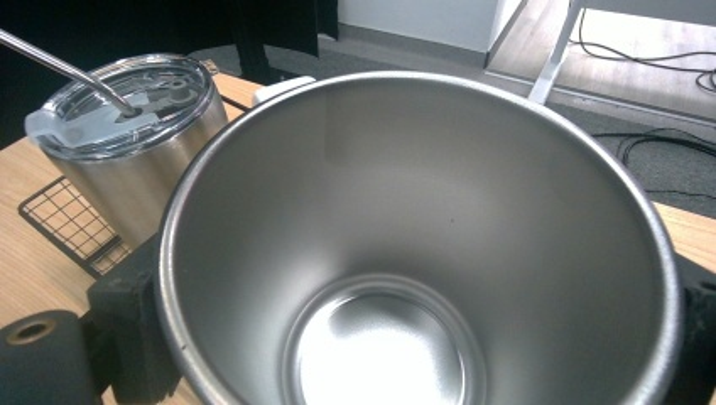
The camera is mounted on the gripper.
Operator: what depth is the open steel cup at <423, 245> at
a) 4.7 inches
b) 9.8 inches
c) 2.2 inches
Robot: a
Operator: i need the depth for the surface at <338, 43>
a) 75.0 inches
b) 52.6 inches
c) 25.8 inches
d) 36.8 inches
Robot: a
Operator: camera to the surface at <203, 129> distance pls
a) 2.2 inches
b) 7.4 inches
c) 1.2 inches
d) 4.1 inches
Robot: b
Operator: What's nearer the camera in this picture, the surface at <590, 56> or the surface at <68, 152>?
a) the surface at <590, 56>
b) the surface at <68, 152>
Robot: b
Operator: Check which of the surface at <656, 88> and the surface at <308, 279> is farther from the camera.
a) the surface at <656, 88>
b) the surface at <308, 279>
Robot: a
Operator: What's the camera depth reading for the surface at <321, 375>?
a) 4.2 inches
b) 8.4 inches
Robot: a
